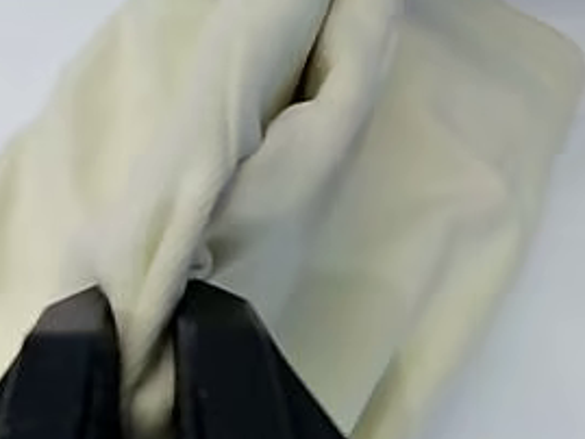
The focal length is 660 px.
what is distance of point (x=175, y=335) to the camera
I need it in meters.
The depth is 0.076 m.
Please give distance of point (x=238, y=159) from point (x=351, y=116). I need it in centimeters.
Estimated: 3.1 cm.
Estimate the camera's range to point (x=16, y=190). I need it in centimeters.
Close to 22.3 cm.
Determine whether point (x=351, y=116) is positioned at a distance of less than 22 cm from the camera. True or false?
true
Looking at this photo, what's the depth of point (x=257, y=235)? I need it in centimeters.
Approximately 10.7 cm.
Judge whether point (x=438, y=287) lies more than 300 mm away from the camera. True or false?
false
